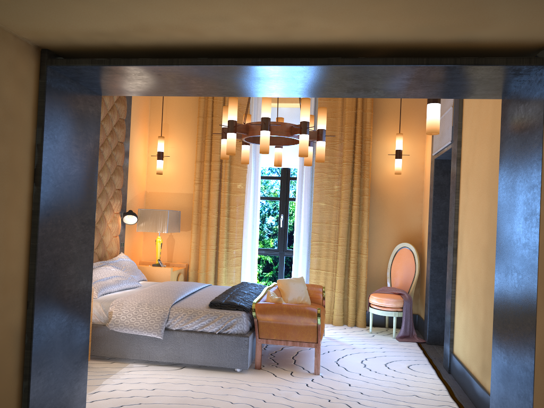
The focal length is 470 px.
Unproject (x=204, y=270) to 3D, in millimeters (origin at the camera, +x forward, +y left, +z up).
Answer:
(6482, 932, -774)

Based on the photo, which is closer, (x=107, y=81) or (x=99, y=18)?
(x=99, y=18)

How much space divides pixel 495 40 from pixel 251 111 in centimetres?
465

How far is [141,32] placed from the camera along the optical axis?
218 cm

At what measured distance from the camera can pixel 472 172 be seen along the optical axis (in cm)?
403

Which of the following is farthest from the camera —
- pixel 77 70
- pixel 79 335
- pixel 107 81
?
pixel 79 335

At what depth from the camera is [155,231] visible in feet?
19.9

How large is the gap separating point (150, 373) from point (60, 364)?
4.56 feet

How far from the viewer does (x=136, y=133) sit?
6452 millimetres

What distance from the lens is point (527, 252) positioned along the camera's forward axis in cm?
223

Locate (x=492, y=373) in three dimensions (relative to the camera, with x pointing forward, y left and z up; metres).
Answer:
(2.65, -1.24, -0.90)

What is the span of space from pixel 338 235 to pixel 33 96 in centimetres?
451

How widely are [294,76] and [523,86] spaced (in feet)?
3.81

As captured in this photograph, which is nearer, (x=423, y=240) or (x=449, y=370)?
(x=449, y=370)

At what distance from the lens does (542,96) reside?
215 cm

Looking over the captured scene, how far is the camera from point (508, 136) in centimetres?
256

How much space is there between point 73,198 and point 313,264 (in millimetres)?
4054

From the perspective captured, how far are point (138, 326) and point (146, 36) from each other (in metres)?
2.70

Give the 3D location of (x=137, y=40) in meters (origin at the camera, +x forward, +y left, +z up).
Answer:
(2.29, 0.65, 0.84)

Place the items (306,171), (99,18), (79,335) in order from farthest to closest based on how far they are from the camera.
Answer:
(306,171) → (79,335) → (99,18)

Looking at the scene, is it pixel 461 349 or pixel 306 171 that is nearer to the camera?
pixel 461 349

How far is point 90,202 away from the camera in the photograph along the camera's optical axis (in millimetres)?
2959

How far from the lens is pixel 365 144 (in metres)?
6.24
